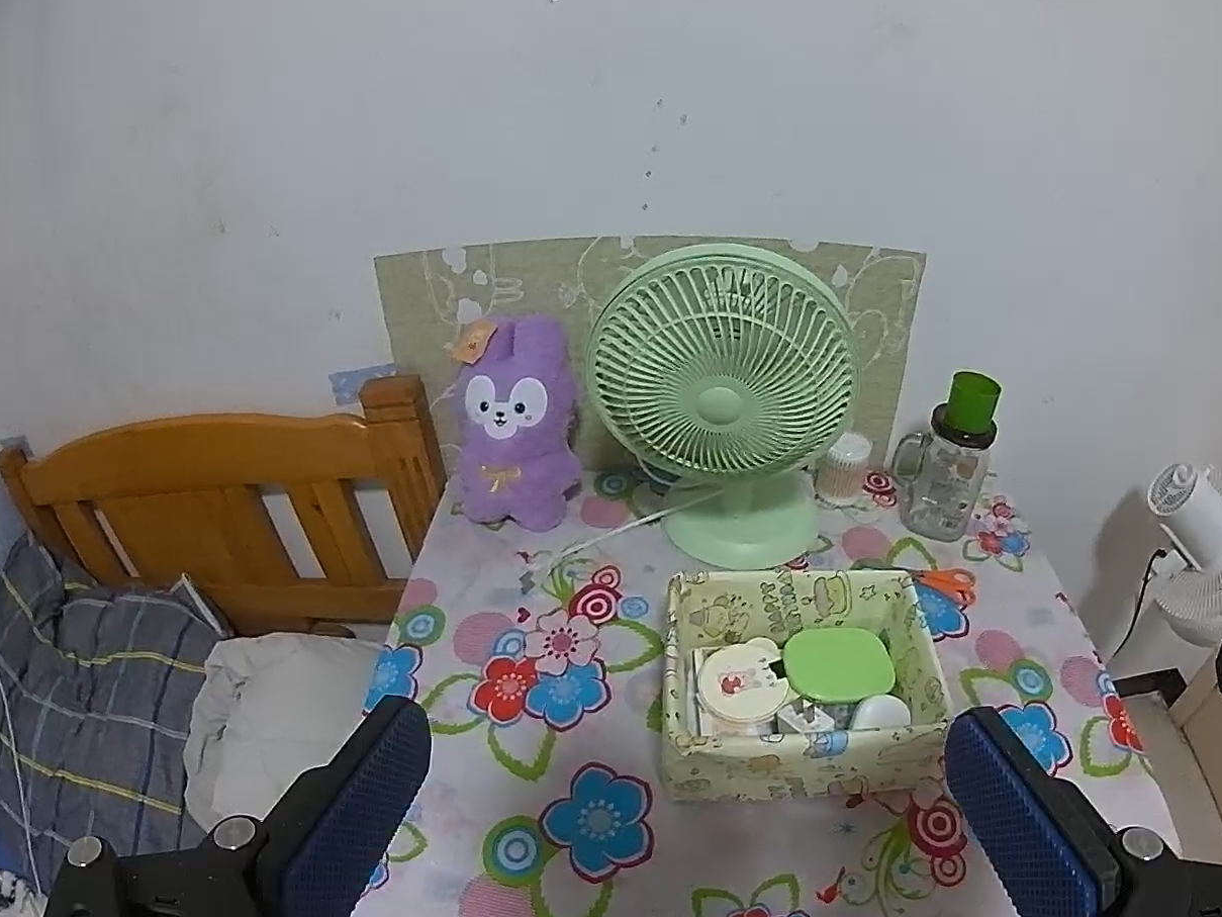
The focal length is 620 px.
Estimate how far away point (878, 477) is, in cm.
74.9
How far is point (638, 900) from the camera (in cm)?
37.3
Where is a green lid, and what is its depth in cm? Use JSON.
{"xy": [837, 663], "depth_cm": 47.6}
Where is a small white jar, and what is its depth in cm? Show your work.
Location: (847, 468)
Edge pixels: (830, 503), (855, 433)
Span in the image = sqrt((855 - 830)^2 + (503 - 433)^2) = 74 px
Real span ≈ 8.6 cm
Distance = focal length * real span / span in the image = 620 * 8.6 / 74 = 72.1 cm
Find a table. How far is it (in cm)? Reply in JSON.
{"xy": [636, 908], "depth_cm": 36.8}
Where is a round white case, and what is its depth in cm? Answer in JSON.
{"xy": [739, 684], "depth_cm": 47.0}
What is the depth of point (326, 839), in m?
0.07
